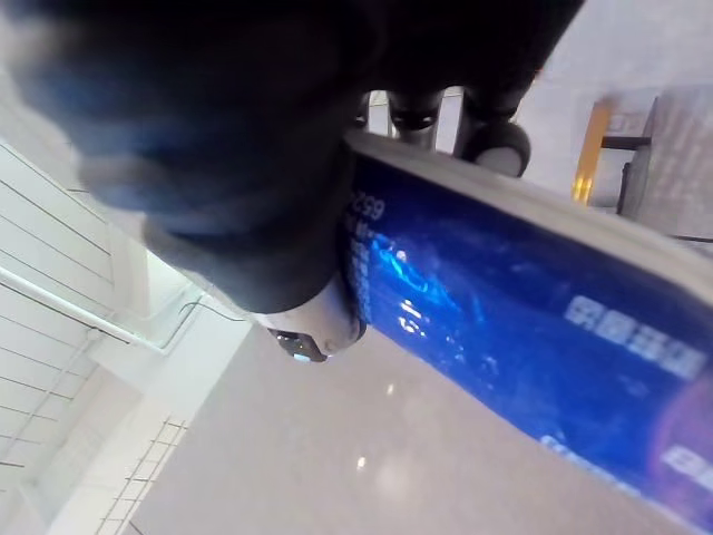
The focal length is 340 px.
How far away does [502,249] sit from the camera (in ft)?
0.218

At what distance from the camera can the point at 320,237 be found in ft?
0.241

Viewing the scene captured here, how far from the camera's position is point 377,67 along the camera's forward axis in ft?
0.194

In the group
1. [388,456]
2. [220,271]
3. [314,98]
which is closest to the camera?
[314,98]

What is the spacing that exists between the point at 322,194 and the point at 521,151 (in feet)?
0.241

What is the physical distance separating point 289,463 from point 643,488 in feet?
2.117

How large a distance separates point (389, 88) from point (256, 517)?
0.713m

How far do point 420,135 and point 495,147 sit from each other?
27mm

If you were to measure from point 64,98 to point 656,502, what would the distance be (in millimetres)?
120

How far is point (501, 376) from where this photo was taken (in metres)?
0.075

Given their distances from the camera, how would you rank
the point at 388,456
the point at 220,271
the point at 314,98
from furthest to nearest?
the point at 388,456, the point at 220,271, the point at 314,98

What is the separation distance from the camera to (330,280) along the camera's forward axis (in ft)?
0.287

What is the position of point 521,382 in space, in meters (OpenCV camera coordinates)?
(0.038, 0.023, 0.072)

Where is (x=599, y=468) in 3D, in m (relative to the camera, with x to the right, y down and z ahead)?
(0.052, 0.039, 0.069)

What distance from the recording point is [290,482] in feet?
1.973

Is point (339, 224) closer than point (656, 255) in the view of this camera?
No

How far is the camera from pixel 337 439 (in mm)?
606

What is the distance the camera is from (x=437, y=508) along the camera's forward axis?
1.702 feet

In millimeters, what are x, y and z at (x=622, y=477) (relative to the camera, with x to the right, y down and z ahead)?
(55, 40, 67)

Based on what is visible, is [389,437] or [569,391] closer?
[569,391]

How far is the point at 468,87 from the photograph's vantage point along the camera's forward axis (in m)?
0.080

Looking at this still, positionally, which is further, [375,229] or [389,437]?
[389,437]

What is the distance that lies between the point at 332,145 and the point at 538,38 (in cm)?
4.6
